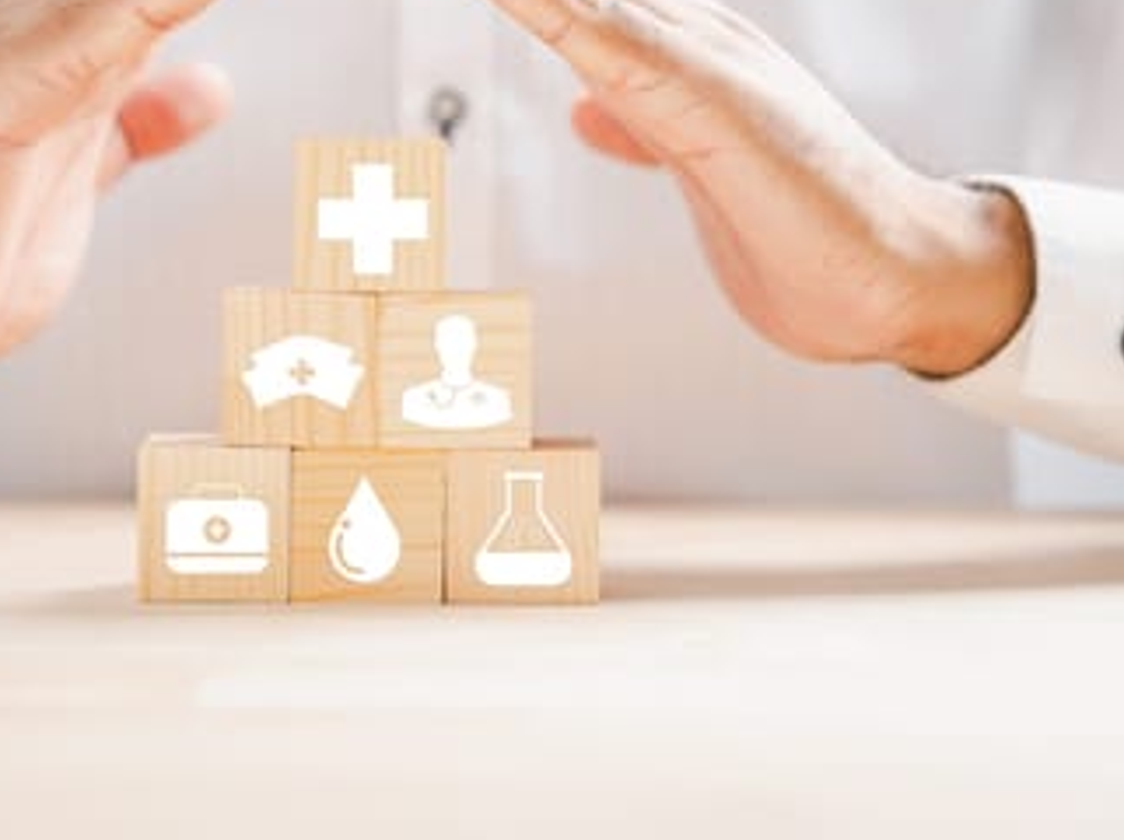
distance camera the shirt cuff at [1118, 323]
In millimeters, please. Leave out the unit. 771
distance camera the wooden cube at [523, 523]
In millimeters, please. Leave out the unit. 692
